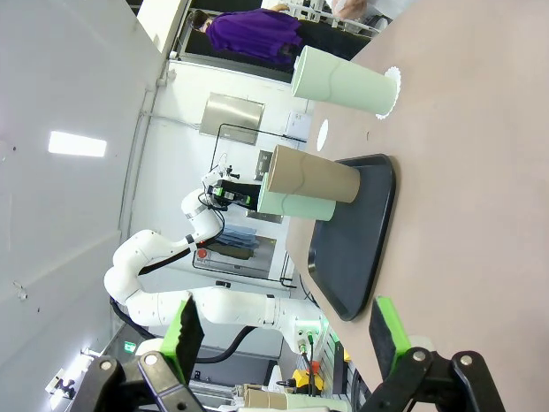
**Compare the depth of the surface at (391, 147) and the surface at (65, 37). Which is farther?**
The surface at (65, 37).

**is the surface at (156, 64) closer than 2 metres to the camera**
No.

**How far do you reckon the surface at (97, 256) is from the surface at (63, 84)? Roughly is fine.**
Approximately 2.1 metres.

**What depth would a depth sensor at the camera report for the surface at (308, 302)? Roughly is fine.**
Approximately 1.0 metres.

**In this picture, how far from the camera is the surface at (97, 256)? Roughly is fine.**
Approximately 3.3 metres.

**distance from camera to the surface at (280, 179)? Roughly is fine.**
Approximately 0.5 metres.

